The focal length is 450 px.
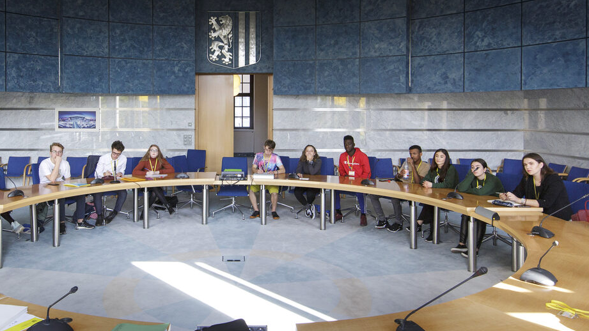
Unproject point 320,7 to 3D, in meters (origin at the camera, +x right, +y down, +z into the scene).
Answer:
(0.44, -2.97, 8.27)

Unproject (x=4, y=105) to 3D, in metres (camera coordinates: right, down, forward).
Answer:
(-5.28, -1.08, 7.40)

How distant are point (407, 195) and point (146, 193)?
3.43 metres

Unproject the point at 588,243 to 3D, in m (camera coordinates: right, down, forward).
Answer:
(2.19, 0.56, 3.86)

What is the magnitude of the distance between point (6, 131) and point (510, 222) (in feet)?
25.8

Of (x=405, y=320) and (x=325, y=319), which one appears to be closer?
(x=405, y=320)

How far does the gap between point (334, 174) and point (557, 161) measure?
357 centimetres

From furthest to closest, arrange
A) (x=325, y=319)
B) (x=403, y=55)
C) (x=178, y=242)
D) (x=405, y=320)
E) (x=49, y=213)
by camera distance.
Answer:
(x=403, y=55) > (x=49, y=213) > (x=178, y=242) > (x=325, y=319) > (x=405, y=320)

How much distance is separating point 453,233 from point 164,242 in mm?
3942

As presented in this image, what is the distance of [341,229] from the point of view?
21.8 ft

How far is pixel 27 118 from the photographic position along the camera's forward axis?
7592 mm

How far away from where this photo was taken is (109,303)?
390 centimetres

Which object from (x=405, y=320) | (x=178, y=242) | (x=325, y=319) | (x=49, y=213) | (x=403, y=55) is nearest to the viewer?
(x=405, y=320)

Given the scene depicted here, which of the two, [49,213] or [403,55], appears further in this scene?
[403,55]

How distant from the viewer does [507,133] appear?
8650 mm

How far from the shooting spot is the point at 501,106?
858 cm

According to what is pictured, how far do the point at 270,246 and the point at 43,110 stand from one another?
5188 mm

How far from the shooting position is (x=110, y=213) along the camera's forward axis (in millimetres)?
6639

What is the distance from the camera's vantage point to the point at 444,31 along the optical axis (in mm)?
7787

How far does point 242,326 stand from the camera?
187cm

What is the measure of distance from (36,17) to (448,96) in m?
7.49

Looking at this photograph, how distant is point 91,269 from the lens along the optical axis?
183 inches

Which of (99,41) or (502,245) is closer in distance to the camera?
(502,245)
